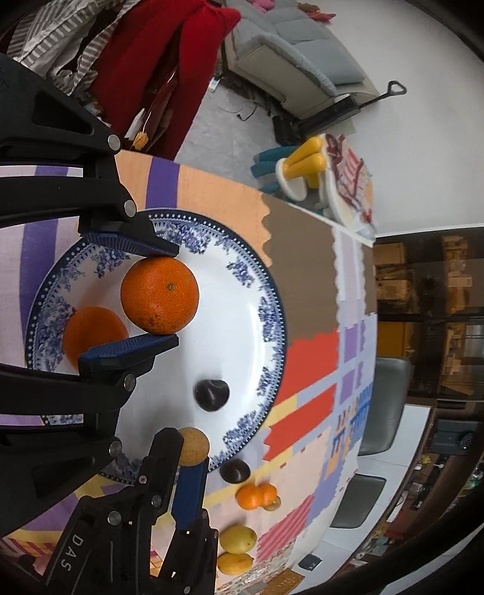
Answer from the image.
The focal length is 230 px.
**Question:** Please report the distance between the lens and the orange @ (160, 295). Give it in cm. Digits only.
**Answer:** 9.7

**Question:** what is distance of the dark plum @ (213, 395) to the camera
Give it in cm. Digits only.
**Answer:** 15.9

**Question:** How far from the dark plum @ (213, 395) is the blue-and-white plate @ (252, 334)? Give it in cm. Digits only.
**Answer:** 7.2

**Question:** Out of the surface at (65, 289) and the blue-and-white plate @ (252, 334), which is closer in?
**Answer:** surface at (65, 289)

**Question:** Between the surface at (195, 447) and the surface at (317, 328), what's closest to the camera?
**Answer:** surface at (195, 447)

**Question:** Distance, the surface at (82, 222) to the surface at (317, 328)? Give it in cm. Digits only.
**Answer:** 30.0

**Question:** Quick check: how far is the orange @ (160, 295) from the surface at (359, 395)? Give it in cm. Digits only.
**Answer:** 54.3

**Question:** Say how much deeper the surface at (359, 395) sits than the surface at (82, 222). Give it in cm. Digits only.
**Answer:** 38.3

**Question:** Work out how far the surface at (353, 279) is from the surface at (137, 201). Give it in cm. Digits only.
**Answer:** 39.4

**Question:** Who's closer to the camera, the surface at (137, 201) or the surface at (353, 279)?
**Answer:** surface at (137, 201)

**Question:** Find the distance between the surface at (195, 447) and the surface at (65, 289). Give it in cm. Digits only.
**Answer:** 11.9

